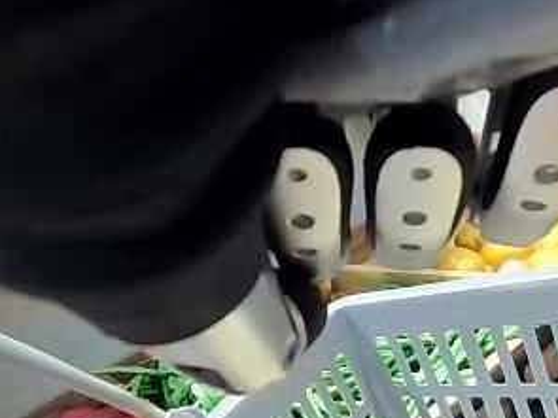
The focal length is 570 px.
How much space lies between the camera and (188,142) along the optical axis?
6.3 cm

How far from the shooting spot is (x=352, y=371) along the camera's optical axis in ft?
0.991

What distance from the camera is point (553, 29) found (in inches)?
2.28

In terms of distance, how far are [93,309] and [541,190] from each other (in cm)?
7.2

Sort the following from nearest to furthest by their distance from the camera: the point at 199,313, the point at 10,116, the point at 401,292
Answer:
the point at 10,116 < the point at 199,313 < the point at 401,292

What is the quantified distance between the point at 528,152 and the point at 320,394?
0.734 feet

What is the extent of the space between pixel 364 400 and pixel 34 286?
0.258m

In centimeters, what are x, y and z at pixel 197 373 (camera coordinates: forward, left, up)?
(10.2, 1.5, -3.0)

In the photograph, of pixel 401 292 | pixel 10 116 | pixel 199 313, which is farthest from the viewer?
pixel 401 292

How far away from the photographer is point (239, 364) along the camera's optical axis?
9.9cm

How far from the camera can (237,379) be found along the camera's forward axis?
0.340 ft

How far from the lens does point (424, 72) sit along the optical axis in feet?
0.214

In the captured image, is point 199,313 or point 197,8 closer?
point 197,8

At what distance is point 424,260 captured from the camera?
10.4 cm

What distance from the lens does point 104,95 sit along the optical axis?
0.057 metres

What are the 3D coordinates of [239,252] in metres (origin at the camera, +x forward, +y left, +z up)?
(0.078, 0.005, -0.006)

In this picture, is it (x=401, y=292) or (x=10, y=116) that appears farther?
(x=401, y=292)

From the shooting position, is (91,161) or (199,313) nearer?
(91,161)

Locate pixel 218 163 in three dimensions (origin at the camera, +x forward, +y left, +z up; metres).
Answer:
(0.068, 0.007, 0.005)

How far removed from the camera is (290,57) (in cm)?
6.8

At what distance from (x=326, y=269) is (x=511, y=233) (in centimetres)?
3.5

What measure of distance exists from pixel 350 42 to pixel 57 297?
0.158 feet

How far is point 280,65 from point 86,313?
0.137ft
